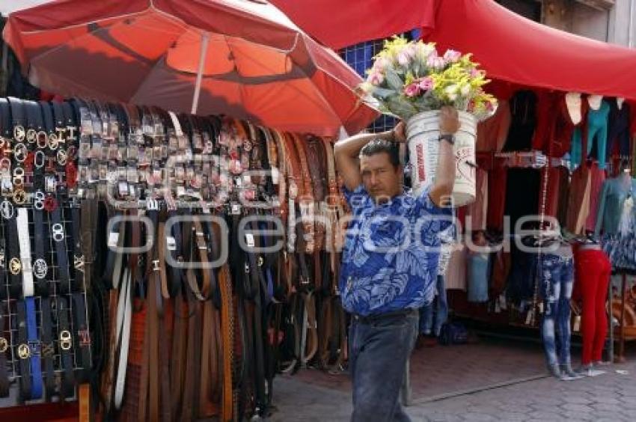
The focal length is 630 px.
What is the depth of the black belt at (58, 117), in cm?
329.9
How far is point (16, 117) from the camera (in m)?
3.189
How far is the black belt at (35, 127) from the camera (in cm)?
320.5
